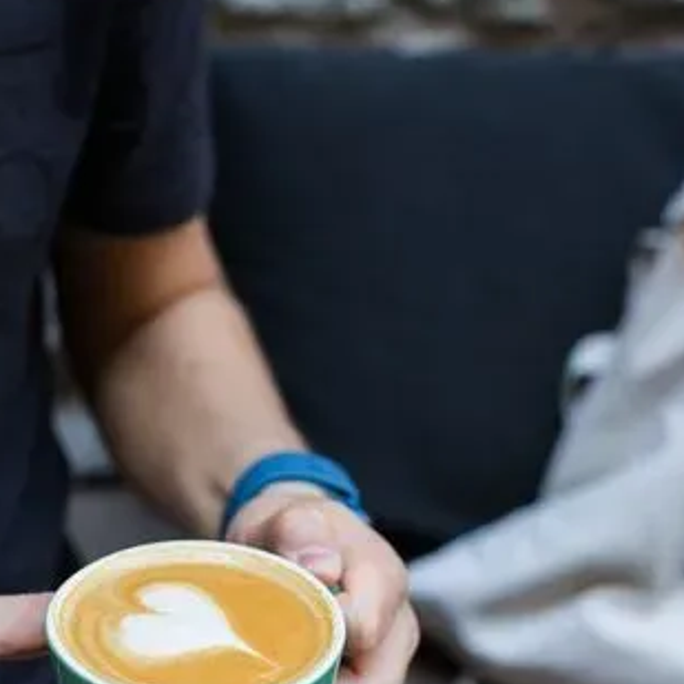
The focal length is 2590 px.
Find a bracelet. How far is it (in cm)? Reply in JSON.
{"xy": [293, 474], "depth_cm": 110.7}
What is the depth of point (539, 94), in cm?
161.0
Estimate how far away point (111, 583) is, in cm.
89.6
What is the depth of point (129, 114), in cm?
119.9
